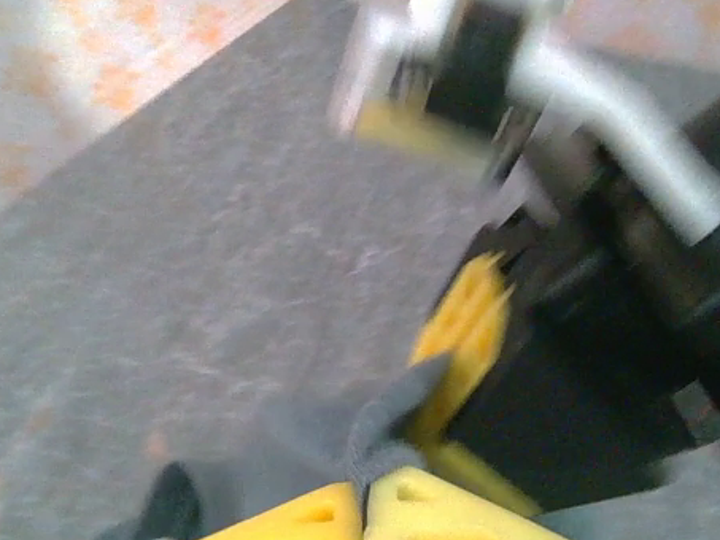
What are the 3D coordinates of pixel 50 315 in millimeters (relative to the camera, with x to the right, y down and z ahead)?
(-254, 37, 508)

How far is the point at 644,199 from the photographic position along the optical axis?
130 millimetres

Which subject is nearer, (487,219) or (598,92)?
(598,92)

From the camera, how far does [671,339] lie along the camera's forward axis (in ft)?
0.440

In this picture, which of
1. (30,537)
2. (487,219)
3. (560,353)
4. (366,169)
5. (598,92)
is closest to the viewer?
(598,92)

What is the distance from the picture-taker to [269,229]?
53.5 cm

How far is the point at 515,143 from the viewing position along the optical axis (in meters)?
0.118

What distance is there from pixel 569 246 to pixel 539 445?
48mm

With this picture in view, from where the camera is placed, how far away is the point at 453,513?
76mm

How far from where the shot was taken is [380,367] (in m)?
0.425

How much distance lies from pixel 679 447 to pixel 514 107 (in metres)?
0.092

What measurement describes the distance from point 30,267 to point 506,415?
0.524 meters

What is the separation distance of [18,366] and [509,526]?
0.495 meters

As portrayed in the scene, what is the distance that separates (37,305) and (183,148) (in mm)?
213

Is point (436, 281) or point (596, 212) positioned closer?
point (596, 212)

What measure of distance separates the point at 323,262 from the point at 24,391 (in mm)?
243

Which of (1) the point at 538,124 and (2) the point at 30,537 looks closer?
(1) the point at 538,124

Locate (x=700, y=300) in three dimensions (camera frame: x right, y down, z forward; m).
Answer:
(0.058, 0.005, 0.106)

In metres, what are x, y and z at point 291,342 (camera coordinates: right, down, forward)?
(-0.049, 0.052, 0.451)

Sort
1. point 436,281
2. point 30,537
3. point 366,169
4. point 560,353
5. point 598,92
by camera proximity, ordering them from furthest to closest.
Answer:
point 366,169
point 436,281
point 30,537
point 560,353
point 598,92

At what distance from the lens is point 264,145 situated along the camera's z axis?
61.8 cm

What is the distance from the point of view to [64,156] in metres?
0.655

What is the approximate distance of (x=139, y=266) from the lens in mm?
530
